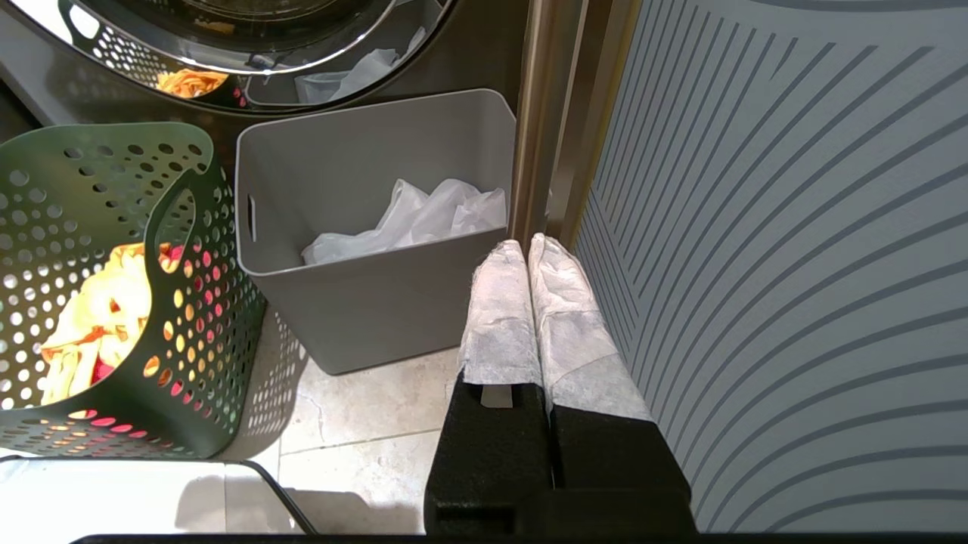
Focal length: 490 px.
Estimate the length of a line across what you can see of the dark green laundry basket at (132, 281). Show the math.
Real span ≈ 41.8 cm
Endpoints: (132, 124), (132, 455)
Span in the image = 455 - 124 = 331 px
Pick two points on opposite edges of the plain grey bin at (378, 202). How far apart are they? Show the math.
Real span ≈ 37.0 cm
Endpoints: (363, 107), (404, 358)
Span in the image = √((404 - 363)² + (358 - 107)²) = 254 px
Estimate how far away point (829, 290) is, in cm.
17.1
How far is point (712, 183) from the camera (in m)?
0.235
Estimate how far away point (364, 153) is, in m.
0.728
